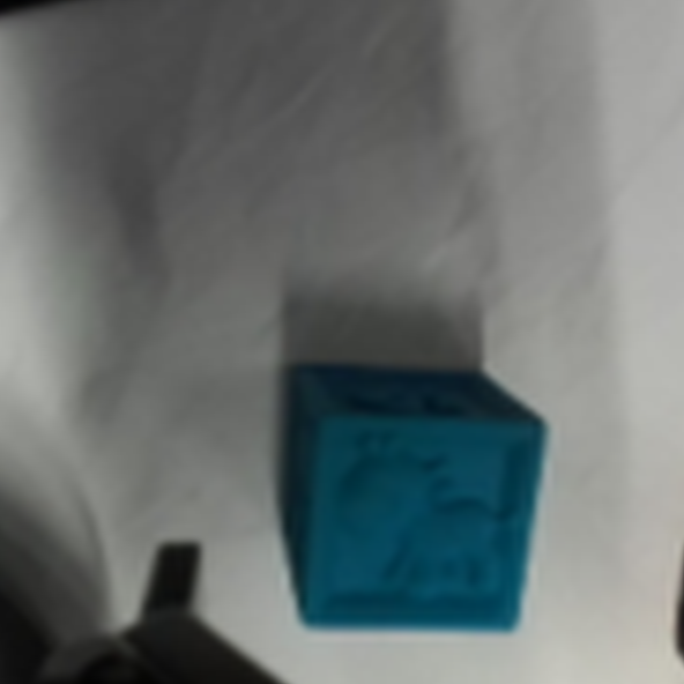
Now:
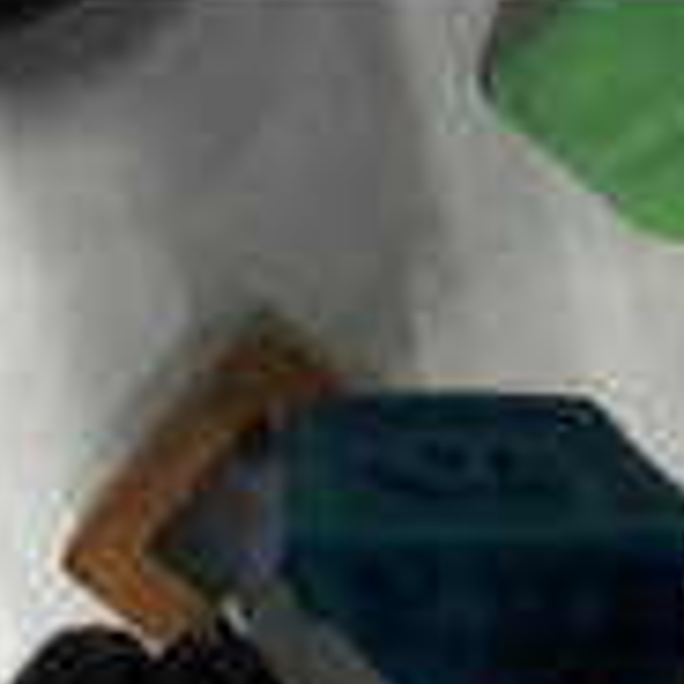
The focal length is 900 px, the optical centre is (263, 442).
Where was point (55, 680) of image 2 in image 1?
on the gripper
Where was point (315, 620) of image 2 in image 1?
on the gripper
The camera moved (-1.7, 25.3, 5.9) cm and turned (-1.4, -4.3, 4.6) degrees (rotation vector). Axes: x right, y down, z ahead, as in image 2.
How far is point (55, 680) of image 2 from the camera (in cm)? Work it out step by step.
Same point in image 1: it moves with the camera, so can't triangulate
Estimated depth ≈ 10.1 cm
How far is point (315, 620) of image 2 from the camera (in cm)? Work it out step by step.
Same point in image 1: it moves with the camera, so can't triangulate
Estimated depth ≈ 10.6 cm
